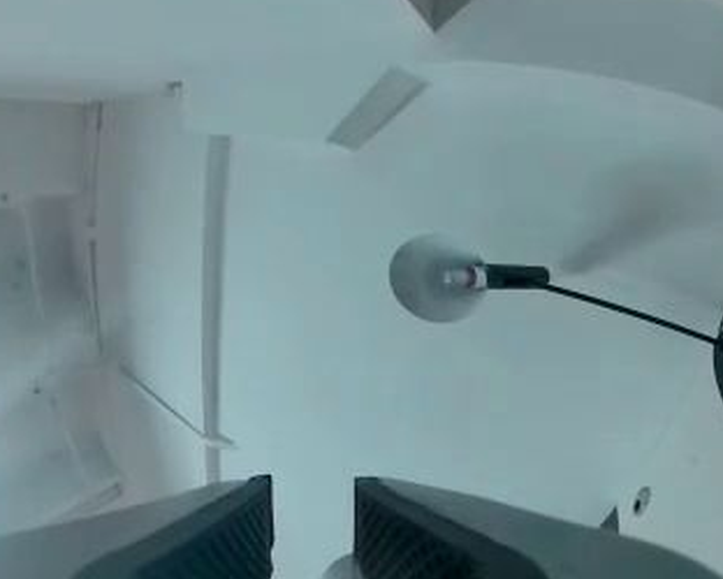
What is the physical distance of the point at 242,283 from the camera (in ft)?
3.529

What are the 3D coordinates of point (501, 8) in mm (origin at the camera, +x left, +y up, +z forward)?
(-235, 447, 468)

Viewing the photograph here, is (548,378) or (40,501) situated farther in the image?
(40,501)

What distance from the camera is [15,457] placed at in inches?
53.91

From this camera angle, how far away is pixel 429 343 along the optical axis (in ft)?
2.648

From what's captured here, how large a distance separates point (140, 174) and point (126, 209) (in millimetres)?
196

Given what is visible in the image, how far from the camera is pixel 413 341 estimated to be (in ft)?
2.712

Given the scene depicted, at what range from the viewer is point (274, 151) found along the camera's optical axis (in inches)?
36.10

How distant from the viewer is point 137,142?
1136 mm

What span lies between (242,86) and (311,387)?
0.839 m

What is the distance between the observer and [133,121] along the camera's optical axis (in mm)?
1128

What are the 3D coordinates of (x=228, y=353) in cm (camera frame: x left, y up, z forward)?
(47.5, -22.9, 118.1)

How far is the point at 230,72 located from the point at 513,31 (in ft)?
2.076

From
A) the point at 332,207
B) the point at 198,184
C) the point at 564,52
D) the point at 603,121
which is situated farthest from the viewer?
the point at 198,184

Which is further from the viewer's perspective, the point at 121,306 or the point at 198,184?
the point at 121,306

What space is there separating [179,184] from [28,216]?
947mm

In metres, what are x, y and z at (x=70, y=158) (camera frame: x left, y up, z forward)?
(1.326, 0.633, 1.249)

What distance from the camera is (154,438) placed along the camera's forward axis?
1.563 m

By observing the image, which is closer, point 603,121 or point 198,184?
point 603,121

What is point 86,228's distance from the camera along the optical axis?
1.405m

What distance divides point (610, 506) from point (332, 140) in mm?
1019

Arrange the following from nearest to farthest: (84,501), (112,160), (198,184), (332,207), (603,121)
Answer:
(603,121)
(332,207)
(198,184)
(112,160)
(84,501)

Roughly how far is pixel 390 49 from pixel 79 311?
1945 mm
